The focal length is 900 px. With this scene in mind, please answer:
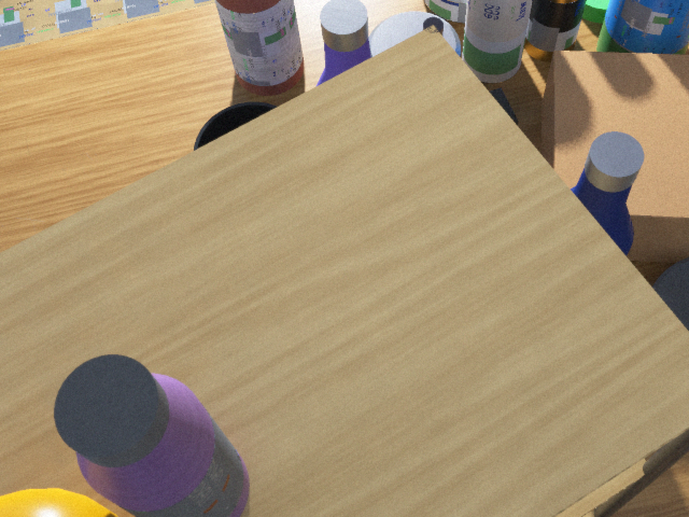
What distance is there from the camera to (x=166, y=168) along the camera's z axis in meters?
0.431

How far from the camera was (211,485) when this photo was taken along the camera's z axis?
30.4 cm

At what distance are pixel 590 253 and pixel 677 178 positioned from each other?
310 mm

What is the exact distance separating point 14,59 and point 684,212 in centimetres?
61.7

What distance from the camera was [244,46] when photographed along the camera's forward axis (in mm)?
757

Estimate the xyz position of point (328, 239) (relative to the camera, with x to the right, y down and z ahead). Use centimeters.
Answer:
(-0.7, -0.9, 40.9)

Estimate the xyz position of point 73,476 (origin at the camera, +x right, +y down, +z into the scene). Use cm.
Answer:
(-11.2, 9.0, 36.9)

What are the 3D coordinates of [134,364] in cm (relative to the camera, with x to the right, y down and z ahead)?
(-6.1, 3.1, 25.9)

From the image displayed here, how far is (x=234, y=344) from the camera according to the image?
390mm

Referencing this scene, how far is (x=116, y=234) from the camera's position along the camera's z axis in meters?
0.417

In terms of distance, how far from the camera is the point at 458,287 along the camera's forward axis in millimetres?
395

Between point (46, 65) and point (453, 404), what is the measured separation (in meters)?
0.628

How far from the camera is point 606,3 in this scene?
32.03 inches

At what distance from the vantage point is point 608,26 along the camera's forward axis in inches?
30.32

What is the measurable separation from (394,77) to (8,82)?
53.0 cm

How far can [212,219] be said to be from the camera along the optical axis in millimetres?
417
